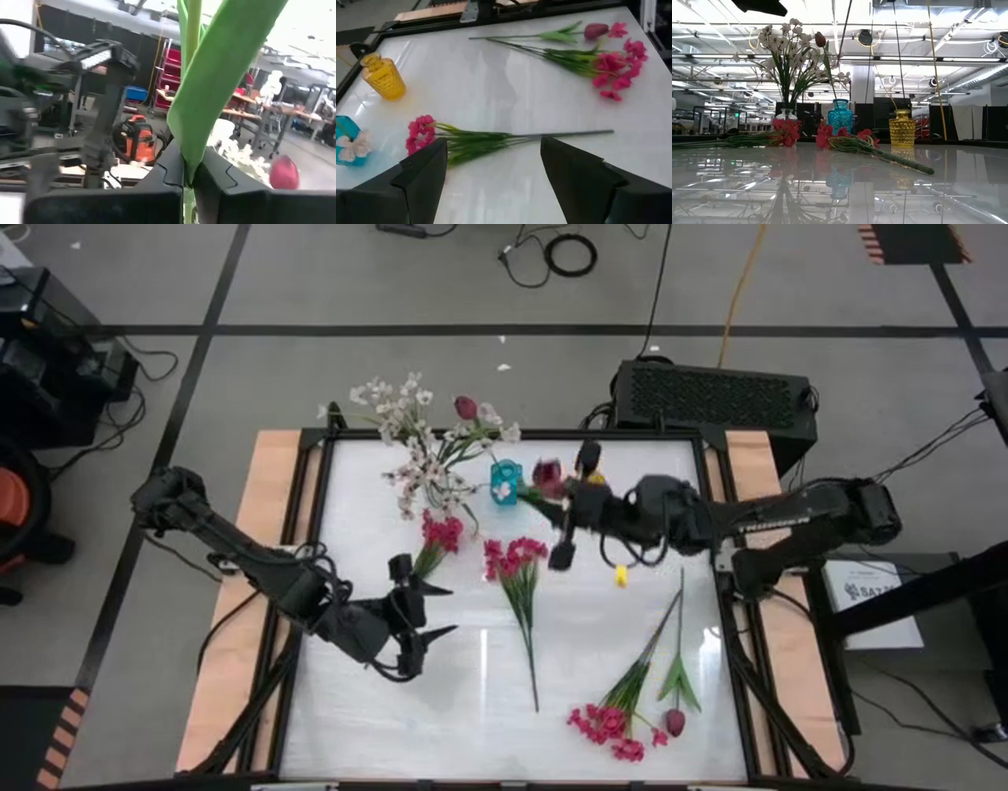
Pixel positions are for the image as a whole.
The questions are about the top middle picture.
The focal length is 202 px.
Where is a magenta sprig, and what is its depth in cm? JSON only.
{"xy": [418, 125], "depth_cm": 38.1}
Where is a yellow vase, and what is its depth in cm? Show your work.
Position in the image: (383, 76)
Opposite edges: (371, 87), (395, 64)
Size in the image = √((395 - 371)² + (87 - 64)²) = 33 px
True size ≈ 7.2 cm
Distance = focal length × true size / size in the image = 202 × 7.2 / 33 = 44.1 cm
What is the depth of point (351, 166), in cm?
38.8
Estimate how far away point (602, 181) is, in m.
0.062
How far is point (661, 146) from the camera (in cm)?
28.8
